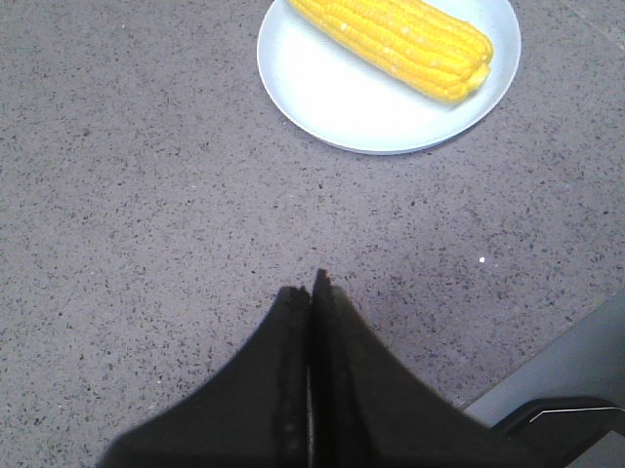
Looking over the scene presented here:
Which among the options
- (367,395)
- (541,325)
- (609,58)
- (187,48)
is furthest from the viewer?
(187,48)

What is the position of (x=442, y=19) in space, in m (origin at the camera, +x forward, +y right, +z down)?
(0.308, 0.083, -0.123)

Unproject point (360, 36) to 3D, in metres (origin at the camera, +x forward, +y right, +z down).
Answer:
(0.325, 0.032, -0.119)

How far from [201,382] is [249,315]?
4.6 cm

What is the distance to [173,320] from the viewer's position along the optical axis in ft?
0.972

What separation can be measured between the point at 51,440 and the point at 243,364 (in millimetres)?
259

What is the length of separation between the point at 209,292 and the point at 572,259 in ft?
0.723

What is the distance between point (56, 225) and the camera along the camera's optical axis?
33.1 cm

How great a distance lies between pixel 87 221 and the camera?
1.082 ft

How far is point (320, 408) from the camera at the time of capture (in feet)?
0.312

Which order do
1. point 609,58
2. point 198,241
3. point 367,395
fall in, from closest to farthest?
point 367,395 < point 198,241 < point 609,58

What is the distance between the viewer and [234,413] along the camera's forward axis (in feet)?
0.213

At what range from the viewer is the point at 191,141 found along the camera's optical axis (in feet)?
1.141

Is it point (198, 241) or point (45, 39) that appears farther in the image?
point (45, 39)

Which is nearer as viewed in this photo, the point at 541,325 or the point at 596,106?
the point at 541,325

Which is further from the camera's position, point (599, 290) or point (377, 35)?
point (377, 35)

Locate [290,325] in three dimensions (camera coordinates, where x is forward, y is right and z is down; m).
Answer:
(0.101, -0.005, 0.024)

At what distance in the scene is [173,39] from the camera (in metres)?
0.390

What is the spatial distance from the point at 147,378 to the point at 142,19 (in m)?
0.290

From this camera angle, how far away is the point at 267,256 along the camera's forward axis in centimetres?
30.6

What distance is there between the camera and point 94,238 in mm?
324

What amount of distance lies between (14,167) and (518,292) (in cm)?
35.6

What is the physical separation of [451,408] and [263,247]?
0.246 metres
